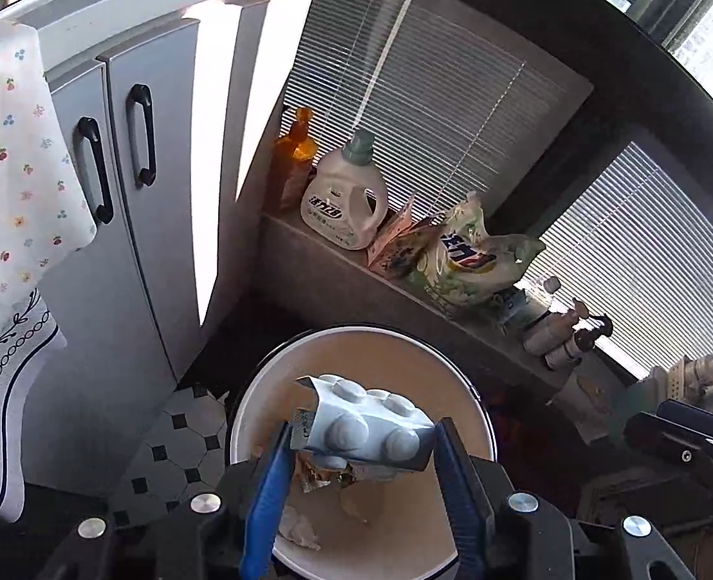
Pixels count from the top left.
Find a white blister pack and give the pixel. (369,419)
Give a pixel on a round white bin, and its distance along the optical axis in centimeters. (414,534), 34.9 cm
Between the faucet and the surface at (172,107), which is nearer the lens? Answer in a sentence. The camera can't see the faucet from here.
